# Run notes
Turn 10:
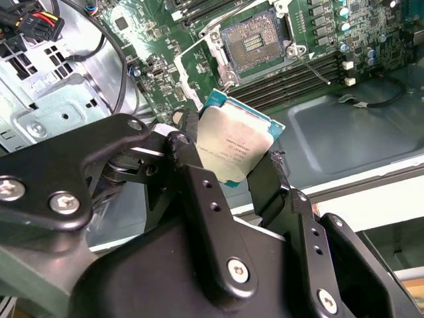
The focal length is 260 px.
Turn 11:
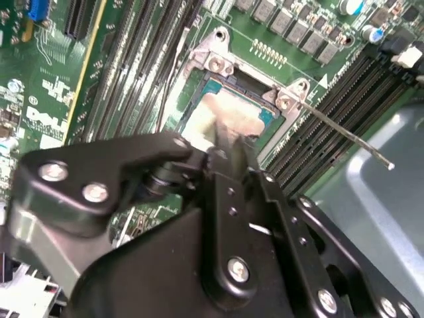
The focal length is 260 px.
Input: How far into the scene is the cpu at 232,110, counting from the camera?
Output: 0.154 metres
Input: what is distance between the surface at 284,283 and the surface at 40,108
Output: 0.170 metres
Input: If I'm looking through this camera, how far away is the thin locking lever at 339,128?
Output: 0.121 metres
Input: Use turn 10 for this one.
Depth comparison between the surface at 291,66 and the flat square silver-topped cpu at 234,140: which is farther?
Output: the surface at 291,66
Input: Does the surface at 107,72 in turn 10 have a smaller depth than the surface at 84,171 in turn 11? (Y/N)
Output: N
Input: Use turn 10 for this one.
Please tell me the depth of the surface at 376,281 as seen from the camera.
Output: 0.087 metres
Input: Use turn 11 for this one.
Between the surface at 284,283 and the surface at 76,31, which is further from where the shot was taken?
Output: the surface at 76,31
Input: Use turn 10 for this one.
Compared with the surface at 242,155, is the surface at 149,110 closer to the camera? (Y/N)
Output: N
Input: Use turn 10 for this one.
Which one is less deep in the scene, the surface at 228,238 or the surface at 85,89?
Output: the surface at 228,238
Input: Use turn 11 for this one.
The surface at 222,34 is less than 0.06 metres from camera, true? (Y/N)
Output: N
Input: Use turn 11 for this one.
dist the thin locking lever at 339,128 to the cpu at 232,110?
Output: 0.059 metres
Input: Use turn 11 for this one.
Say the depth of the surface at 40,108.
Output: 0.163 metres
